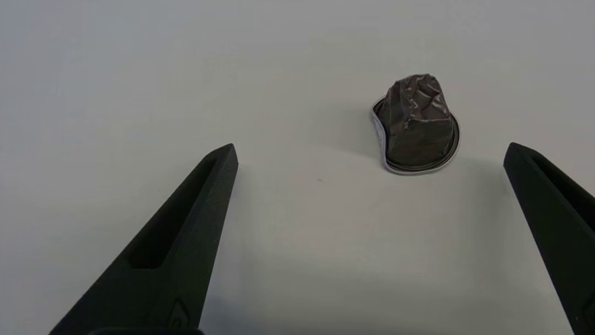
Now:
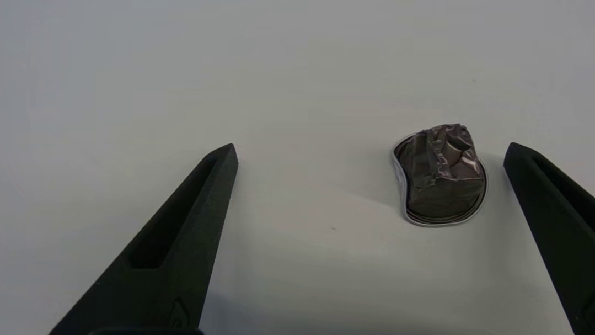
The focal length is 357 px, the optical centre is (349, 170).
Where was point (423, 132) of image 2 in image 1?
[396, 83]
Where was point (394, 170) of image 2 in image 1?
[373, 125]
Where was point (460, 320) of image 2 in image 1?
[438, 257]
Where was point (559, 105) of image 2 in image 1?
[526, 64]
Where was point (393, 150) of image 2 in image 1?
[372, 108]
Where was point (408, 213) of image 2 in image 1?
[388, 163]
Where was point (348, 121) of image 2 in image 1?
[330, 84]
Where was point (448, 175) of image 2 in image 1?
[419, 117]
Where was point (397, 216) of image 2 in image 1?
[378, 167]
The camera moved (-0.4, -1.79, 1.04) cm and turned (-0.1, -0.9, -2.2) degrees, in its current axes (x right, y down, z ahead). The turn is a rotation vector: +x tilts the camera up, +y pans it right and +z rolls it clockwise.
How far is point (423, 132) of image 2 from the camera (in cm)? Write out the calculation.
Match in image 1: (396, 83)
Lens distortion: small
Without the rotation = (396, 83) rotated by (0.1, 0.9, 2.2) degrees = (405, 84)
Shift in y = 84 - 132 = -48 px
Pixels from centre = 84 - 170 = -86 px
Depth = (focal length × move down - pixels from centre × move ahead) / shift = (357 × (-1.79) - (-86) × 1.04) / (-48) = (-639.03 - (-89.44)) / (-48) = -549.59 / (-48) = 11.4 cm
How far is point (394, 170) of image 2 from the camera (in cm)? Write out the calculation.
Match in image 1: (373, 125)
Lens distortion: small
Without the rotation = (373, 125) rotated by (0.1, 0.9, 2.2) degrees = (380, 125)
Shift in y = 125 - 170 = -45 px
Pixels from centre = 125 - 170 = -45 px
Depth = (focal length × move down - pixels from centre × move ahead) / shift = (357 × (-1.79) - (-45) × 1.04) / (-45) = (-639.03 - (-46.8)) / (-45) = -592.23 / (-45) = 13.2 cm
